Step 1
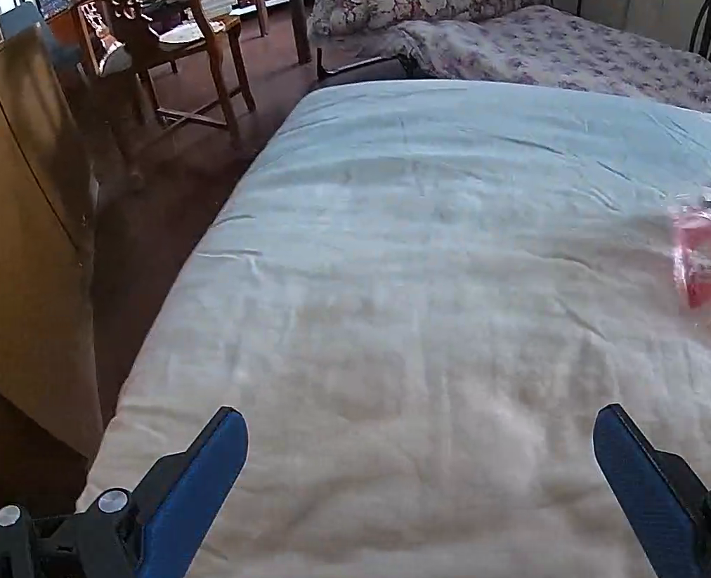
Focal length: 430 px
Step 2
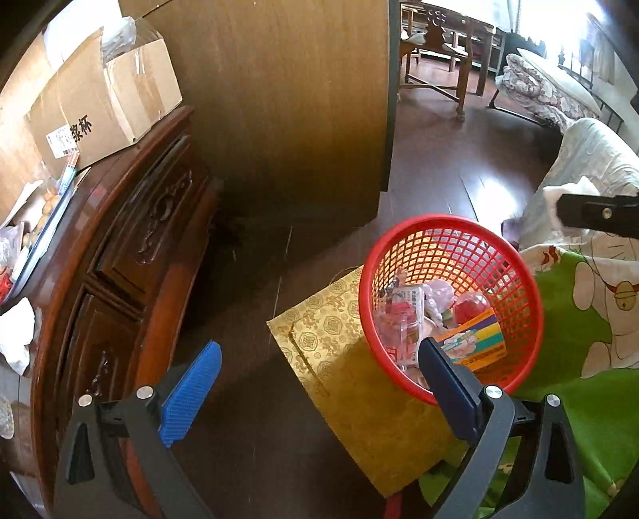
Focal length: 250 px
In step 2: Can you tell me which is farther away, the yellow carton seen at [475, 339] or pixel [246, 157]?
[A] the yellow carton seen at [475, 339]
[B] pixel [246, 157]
[B] pixel [246, 157]
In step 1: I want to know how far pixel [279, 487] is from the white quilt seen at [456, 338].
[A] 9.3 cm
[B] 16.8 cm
[A] 9.3 cm
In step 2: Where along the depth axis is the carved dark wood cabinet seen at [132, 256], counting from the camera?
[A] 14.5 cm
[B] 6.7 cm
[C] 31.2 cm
[C] 31.2 cm
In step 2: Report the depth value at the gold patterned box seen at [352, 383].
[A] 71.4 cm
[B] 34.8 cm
[B] 34.8 cm
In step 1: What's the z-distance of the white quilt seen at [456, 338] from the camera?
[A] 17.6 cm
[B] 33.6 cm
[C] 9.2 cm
[A] 17.6 cm
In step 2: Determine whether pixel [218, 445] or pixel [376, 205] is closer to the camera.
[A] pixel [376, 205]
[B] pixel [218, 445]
[B] pixel [218, 445]
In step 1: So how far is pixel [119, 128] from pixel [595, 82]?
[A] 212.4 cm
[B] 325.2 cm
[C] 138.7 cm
[C] 138.7 cm
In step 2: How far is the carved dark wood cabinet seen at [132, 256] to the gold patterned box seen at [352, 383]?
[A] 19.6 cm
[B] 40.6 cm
[B] 40.6 cm
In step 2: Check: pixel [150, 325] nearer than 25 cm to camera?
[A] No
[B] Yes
[A] No
